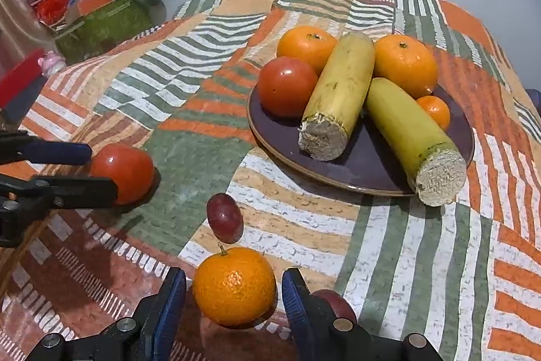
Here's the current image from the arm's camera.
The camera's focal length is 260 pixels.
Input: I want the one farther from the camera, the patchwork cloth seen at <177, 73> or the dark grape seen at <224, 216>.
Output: the patchwork cloth
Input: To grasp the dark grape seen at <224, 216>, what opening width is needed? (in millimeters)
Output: approx. 19 mm
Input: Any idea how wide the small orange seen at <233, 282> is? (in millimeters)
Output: approx. 36 mm
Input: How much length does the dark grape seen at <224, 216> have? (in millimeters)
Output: approx. 29 mm
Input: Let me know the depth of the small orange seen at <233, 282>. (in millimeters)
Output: approx. 103 mm
